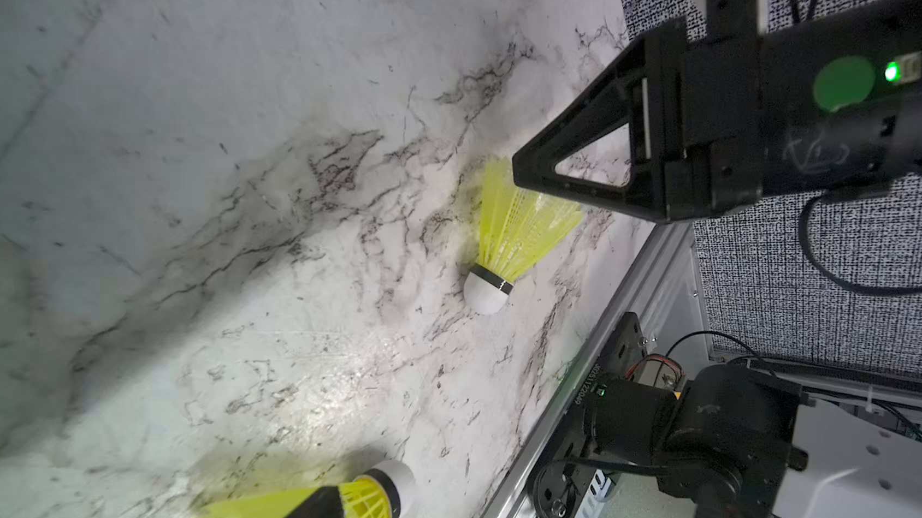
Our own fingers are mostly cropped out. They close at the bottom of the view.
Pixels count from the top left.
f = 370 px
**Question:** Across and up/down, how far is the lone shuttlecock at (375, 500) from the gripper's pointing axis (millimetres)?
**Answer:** Move the gripper 57 mm left and 53 mm down.

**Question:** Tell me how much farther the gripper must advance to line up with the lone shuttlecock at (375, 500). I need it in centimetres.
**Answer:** Looks like 3.8 cm.

